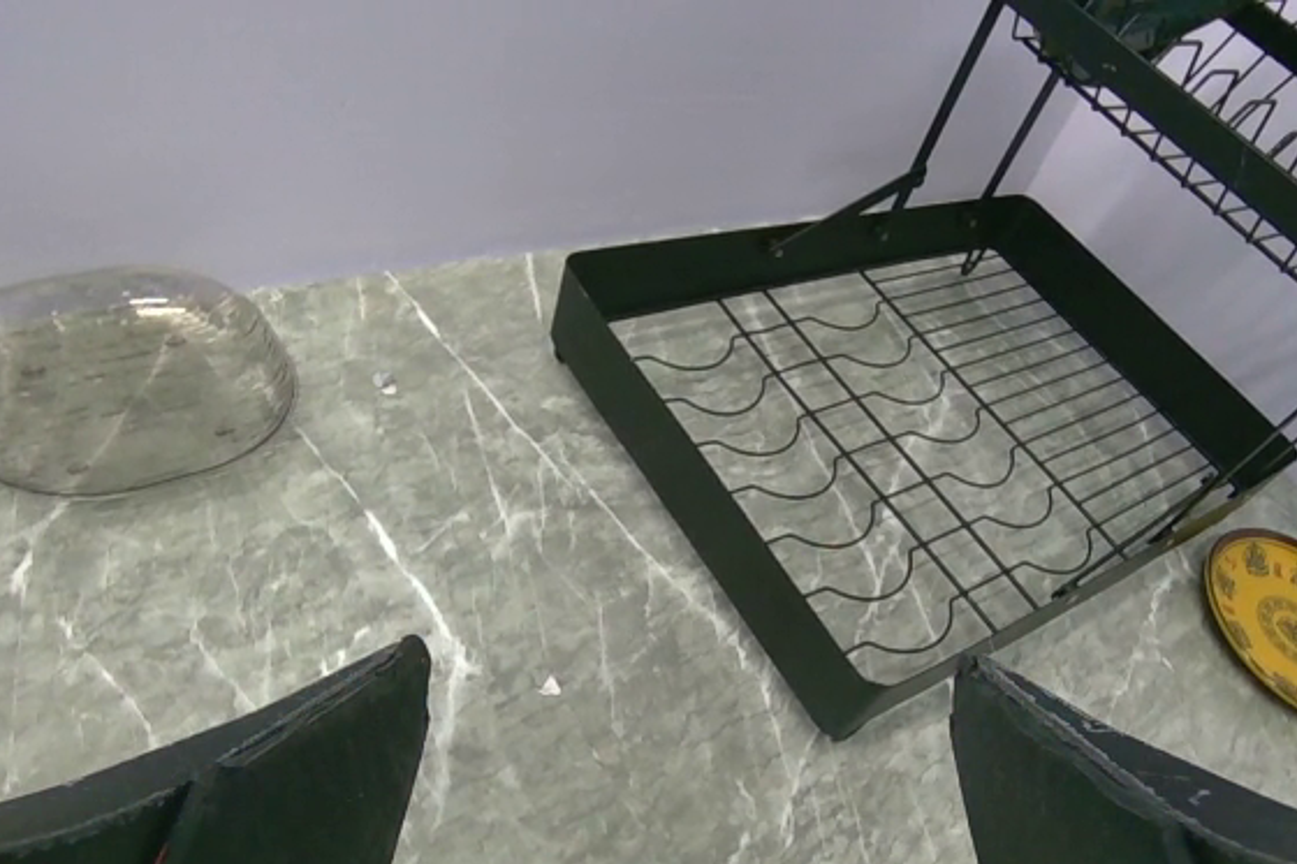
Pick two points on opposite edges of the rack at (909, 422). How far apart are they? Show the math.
True span ≈ 29.3 cm
Edges: (931, 126), (1181, 540)
Apparent span = sqrt((1181 - 931)^2 + (540 - 126)^2) = 484 px
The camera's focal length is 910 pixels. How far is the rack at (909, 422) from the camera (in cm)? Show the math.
Depth = focal length * true span / apparent span = 910 * 29.3 / 484 = 55.1 cm
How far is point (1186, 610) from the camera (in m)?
0.571
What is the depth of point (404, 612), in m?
0.416
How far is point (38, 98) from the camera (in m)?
0.386
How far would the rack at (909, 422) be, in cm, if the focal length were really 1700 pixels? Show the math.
Depth = focal length * true span / apparent span = 1700 * 29.3 / 484 = 102.9 cm
